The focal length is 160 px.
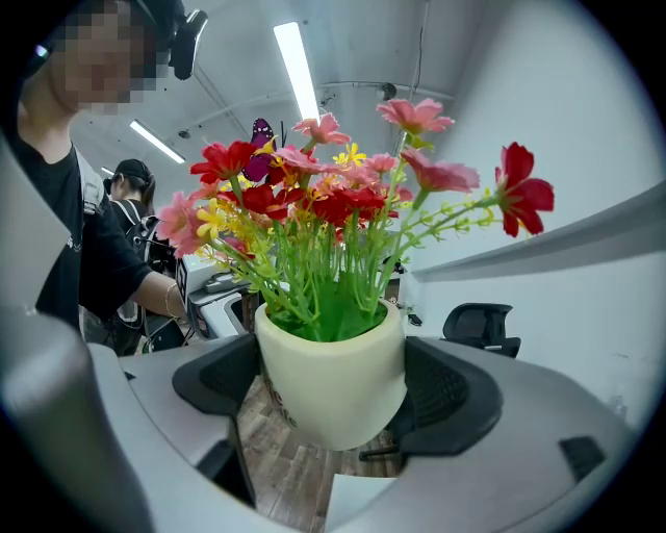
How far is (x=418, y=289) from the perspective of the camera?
6.922 ft

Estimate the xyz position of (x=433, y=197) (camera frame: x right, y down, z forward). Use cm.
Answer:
(123.8, -75.4, 160.9)

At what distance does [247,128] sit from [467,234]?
131.69 inches

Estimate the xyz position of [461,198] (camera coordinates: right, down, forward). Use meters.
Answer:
(1.132, -0.533, 1.069)

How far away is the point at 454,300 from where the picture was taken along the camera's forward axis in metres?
1.25

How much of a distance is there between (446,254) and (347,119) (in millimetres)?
2126

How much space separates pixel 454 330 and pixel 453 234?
42.05 inches

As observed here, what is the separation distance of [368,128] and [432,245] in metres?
1.82

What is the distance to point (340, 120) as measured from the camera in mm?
1758

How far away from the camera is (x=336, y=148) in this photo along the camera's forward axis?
2280 mm

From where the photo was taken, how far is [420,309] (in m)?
1.93

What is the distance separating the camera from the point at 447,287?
139.0cm

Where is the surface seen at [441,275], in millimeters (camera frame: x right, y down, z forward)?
(1263, 170, 1555)

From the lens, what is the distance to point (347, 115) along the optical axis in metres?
1.66

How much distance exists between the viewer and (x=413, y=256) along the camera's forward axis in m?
2.15

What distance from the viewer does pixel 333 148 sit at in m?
2.30

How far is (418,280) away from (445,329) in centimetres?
184.5
